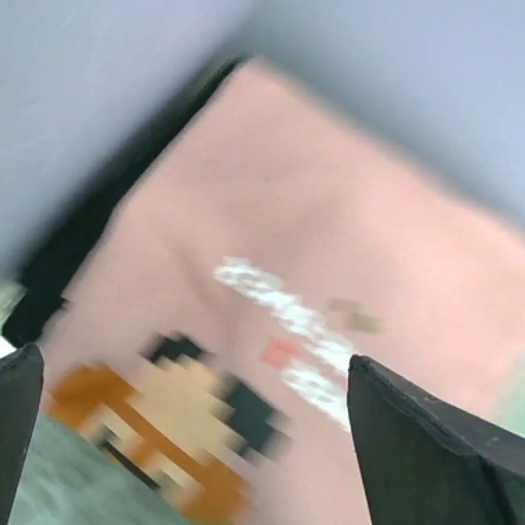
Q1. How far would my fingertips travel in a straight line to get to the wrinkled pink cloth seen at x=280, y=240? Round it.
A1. 14 cm.

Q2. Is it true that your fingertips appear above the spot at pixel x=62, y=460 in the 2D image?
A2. Yes.

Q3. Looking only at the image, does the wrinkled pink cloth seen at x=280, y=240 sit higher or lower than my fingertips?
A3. Higher.

